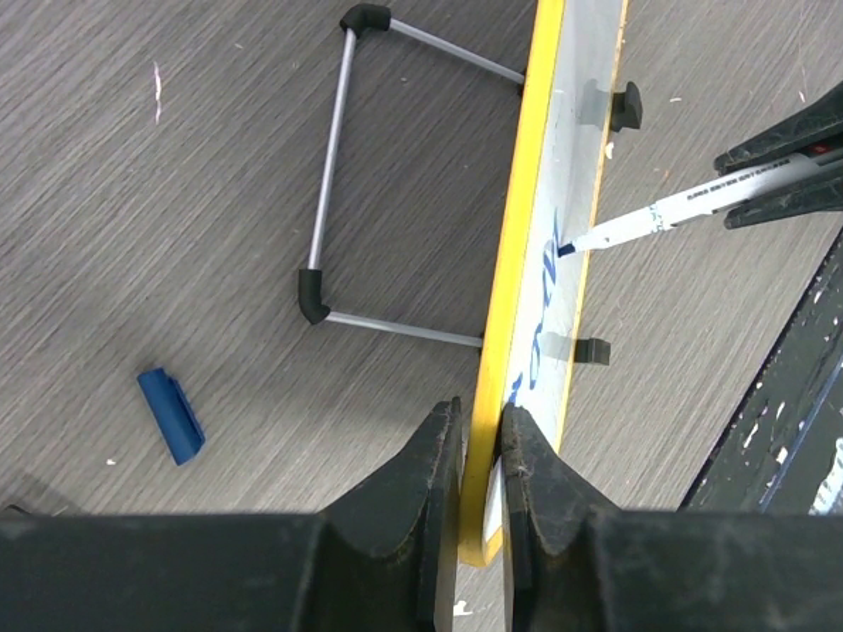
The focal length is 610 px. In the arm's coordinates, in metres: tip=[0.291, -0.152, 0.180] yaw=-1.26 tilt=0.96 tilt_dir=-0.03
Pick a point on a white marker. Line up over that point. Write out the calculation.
White marker: at (744, 184)
Spot straight below the gripper: (335, 382)
Offset right in the image ≈ 0.088 m
Offset up in the image ≈ 0.066 m
Image right, in the arm's axes = (cos(yaw), sin(yaw)) = (cos(-1.26), sin(-1.26)) = (0.306, -0.952)
Image up, in the arm's axes = (-sin(yaw), cos(yaw)) = (0.952, 0.306)
Move = offset right * image right + offset up * image up = 0.088 * (0.306, -0.952) + 0.066 * (0.952, 0.306) = (0.090, -0.064) m
Goal = tip + move = (0.291, -0.152) + (0.090, -0.064) = (0.381, -0.216) m
Length of the move = sqrt(0.090^2 + (-0.064)^2) = 0.110 m
Already lined up (within 0.02 m)? 0.110 >= 0.02, so no
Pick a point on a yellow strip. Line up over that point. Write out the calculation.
Yellow strip: at (476, 551)
Spot straight below the gripper: (335, 382)
Offset right in the image ≈ -0.008 m, after correcting for the viewing angle (in raw pixels, the point is right of the landing spot)
Offset up in the image ≈ -0.026 m
Image right, in the arm's axes = (cos(yaw), sin(yaw)) = (cos(-1.26), sin(-1.26)) = (0.306, -0.952)
Image up, in the arm's axes = (-sin(yaw), cos(yaw)) = (0.952, 0.306)
Move = offset right * image right + offset up * image up = -0.008 * (0.306, -0.952) + (-0.026) * (0.952, 0.306) = (-0.027, 0.000) m
Goal = tip + move = (0.291, -0.152) + (-0.027, 0.000) = (0.264, -0.152) m
Length of the move = sqrt((-0.027)^2 + 0.000^2) = 0.027 m
Already lined up (within 0.02 m)? 0.027 >= 0.02, so no
